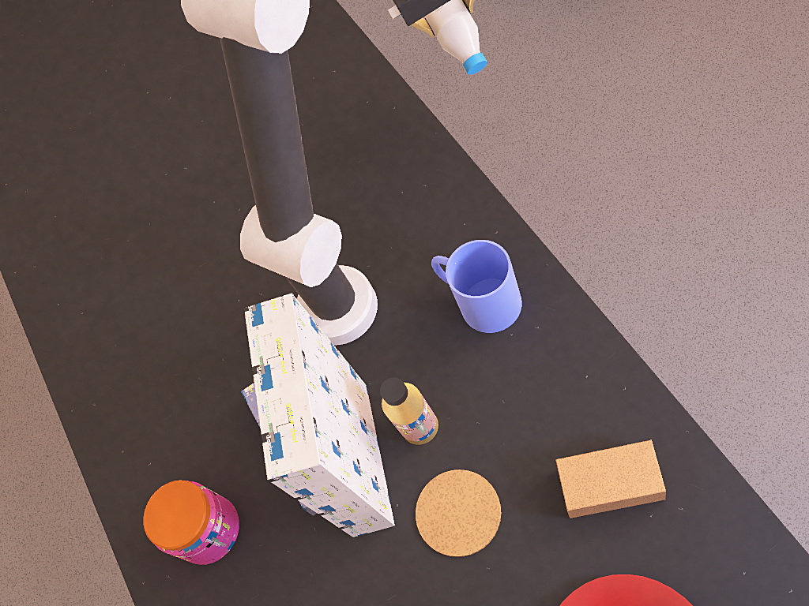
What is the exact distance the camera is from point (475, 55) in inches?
46.30

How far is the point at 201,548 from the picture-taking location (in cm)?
105.6

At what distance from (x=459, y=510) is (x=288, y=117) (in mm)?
503

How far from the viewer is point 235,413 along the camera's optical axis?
1.20 m

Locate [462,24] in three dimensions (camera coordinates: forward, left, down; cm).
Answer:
(117.2, -7.7, -37.0)

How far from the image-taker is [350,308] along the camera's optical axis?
3.883ft

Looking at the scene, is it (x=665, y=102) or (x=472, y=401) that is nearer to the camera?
(x=472, y=401)

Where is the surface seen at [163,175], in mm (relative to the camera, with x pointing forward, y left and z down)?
(1417, 387, -205)

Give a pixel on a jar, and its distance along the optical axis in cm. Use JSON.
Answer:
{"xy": [191, 522], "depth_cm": 104.2}

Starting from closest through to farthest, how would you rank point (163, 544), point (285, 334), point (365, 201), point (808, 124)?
point (285, 334) < point (163, 544) < point (365, 201) < point (808, 124)

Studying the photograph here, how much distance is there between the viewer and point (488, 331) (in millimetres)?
1157

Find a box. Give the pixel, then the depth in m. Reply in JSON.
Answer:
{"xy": [315, 419], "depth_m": 0.866}

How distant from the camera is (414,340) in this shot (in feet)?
3.88

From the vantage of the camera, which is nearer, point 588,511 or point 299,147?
point 299,147

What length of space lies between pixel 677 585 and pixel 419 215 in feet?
1.95

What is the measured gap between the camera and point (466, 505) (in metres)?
1.06

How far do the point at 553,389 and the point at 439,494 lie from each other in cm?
19.2

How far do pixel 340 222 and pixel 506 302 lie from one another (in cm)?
31.4

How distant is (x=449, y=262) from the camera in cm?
109.9
